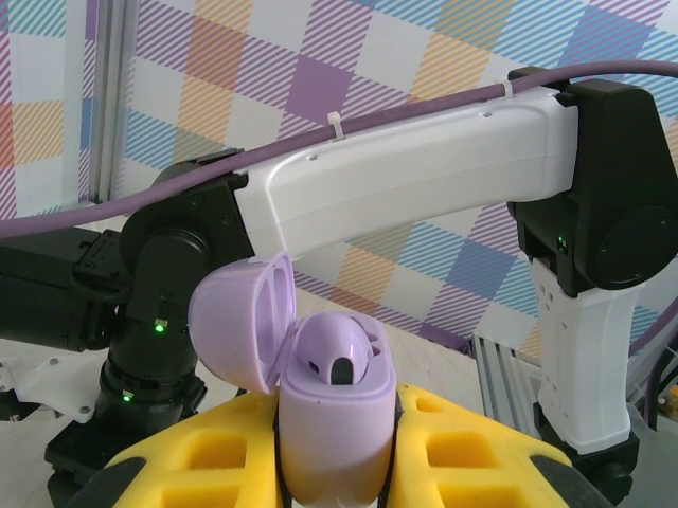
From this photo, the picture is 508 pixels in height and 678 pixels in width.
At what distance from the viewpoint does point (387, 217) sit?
22.8 centimetres

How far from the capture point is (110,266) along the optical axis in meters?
0.234

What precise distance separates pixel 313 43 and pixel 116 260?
1.663 ft

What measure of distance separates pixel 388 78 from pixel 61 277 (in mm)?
532

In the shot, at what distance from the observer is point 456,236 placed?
0.689 meters

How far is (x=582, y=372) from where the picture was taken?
32.0 cm

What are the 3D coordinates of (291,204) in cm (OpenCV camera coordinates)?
(-2.1, -2.6, 21.4)

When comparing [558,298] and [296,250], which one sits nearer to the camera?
[296,250]

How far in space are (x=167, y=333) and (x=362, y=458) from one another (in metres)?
0.206

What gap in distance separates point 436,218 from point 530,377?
0.307 m

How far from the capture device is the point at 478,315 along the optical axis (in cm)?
73.5

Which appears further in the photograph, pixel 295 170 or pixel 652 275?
pixel 652 275

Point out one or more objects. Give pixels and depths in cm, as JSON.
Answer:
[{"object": "glossy lilac charging case", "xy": [332, 466], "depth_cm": 6.5}]

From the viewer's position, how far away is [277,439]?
0.233 ft

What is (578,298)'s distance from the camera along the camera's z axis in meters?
0.275

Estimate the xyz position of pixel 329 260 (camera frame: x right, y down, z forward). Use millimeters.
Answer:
(-5, 10, 754)

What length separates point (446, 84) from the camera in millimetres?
605

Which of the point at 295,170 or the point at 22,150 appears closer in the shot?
the point at 295,170
